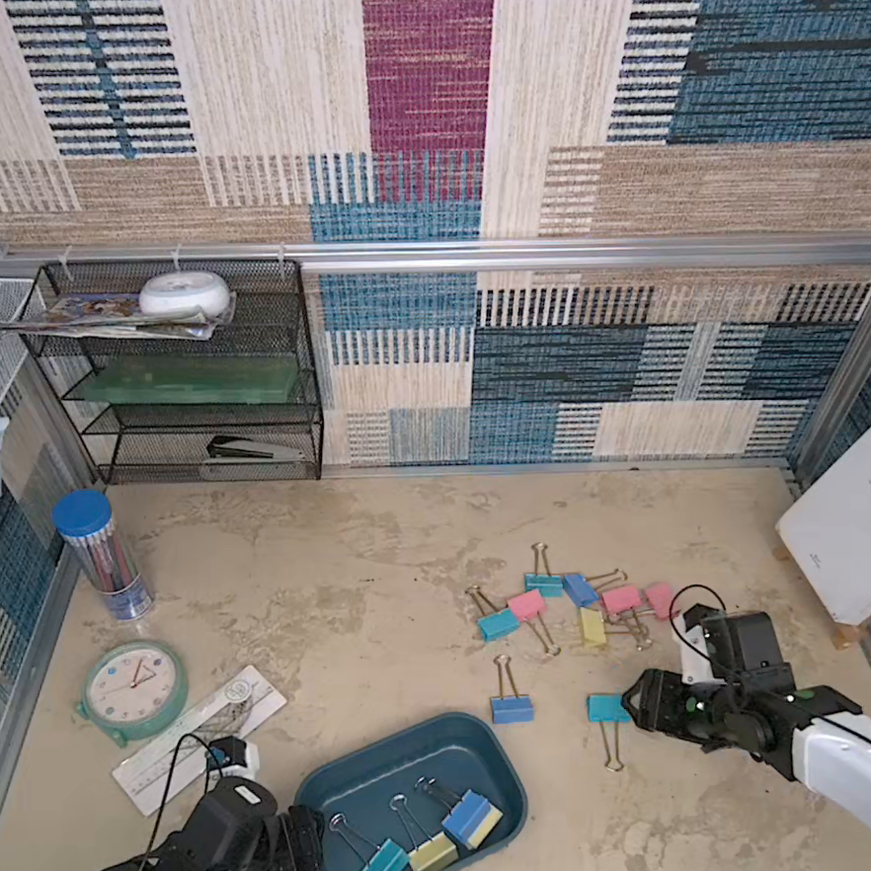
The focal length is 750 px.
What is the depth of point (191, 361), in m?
1.091
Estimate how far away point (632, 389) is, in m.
1.167
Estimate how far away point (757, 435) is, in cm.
123.8
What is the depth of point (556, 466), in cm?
126.5
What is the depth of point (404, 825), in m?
0.861
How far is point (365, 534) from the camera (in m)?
1.148
